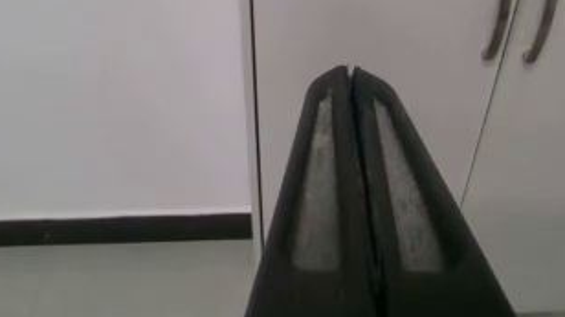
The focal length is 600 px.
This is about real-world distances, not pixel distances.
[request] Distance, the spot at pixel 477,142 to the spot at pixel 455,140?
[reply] 3.0cm
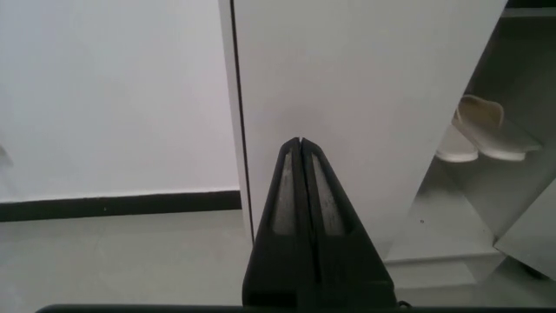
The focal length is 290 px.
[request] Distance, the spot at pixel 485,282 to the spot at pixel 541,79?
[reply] 50.4cm
